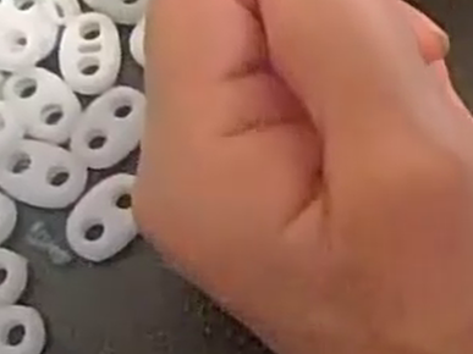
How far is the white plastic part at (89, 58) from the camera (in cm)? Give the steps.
Edges: (90, 12), (90, 95)
Physical size ≈ 2.2 cm
Apparent size = 95 − 12 = 83 px
Focal length ≈ 950 px
Depth = focal length × physical size / apparent size = 950 × 2.2 / 83 = 25.2 cm
